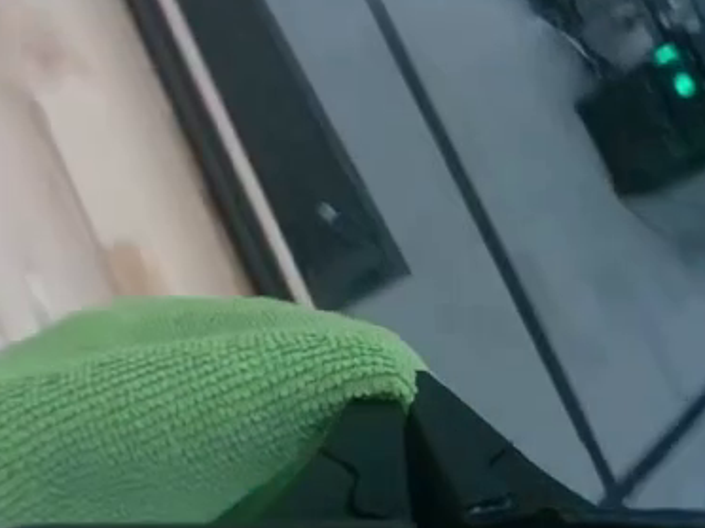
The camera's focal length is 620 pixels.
Looking through the camera, the point at 614,407 is about 2.12 metres away.
Looking at the point at 29,193 and the point at 421,462, what sits nearer the lens is the point at 421,462.
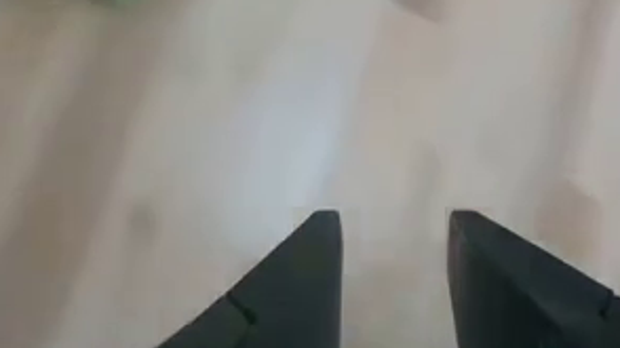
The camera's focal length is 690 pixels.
Looking through the camera, the point at 298,129 is about 0.34 metres away.
Looking at the point at 403,17 and the point at 7,306, what sits nearer the lens is the point at 7,306.
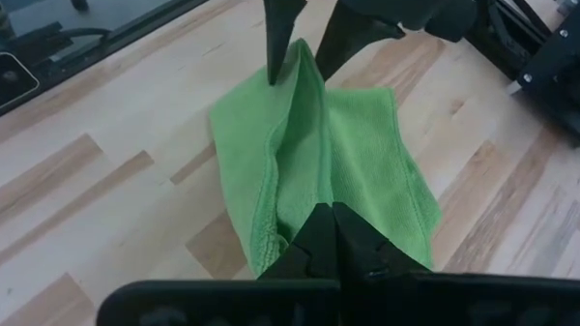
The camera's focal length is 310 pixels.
Looking through the camera, the point at 332,16 is about 0.23 metres away.
Looking at the point at 36,296 and the point at 104,43, what sits nearer the lens is the point at 36,296.
